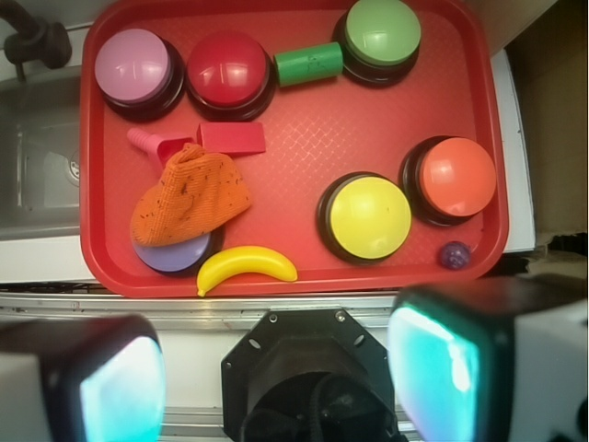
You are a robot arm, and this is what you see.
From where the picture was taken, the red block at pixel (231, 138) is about 28 cm away.
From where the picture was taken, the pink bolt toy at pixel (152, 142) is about 26 cm away.
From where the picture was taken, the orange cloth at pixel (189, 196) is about 22 cm away.
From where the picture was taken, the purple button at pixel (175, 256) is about 26 cm away.
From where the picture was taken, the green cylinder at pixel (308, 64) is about 28 cm away.
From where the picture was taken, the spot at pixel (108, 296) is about 28 cm away.
